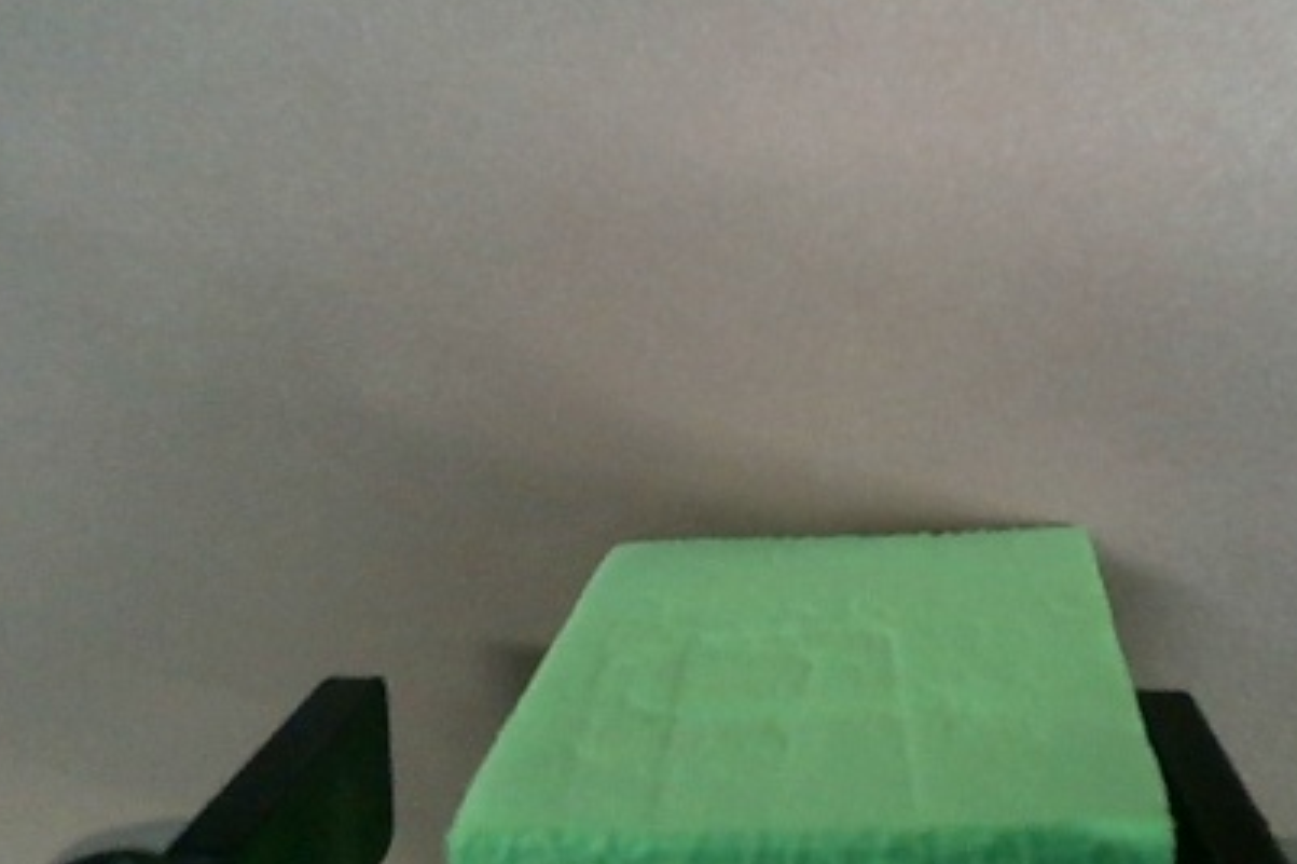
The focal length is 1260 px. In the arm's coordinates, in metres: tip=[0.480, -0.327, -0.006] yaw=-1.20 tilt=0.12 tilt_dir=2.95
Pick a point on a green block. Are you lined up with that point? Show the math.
Green block: pixel (810, 791)
Where the gripper would land: (762, 741)
Offset right in the picture ≈ 0.012 m
Offset up in the picture ≈ 0.030 m, ignoring height (the point only appears below the landing spot because of the viewpoint)
Picture right, in the arm's axes = (cos(yaw), sin(yaw)) = (cos(-1.20), sin(-1.20)) = (0.362, -0.932)
Picture up, in the arm's axes = (-sin(yaw), cos(yaw)) = (0.932, 0.362)
Move = offset right * picture right + offset up * picture up = 0.012 * (0.362, -0.932) + 0.030 * (0.932, 0.362) = (0.032, 0.000) m
Target = tip + move = (0.480, -0.327) + (0.032, 0.000) = (0.512, -0.327) m
Length of the move = sqrt(0.032^2 + 0.000^2) = 0.032 m
Lined up (within 0.02 m)? 0.032 >= 0.02, so no
